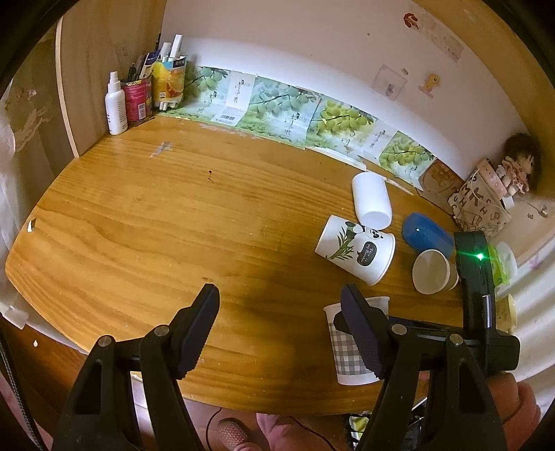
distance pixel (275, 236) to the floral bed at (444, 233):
Not visible.
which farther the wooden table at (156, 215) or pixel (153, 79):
Pixel (153, 79).
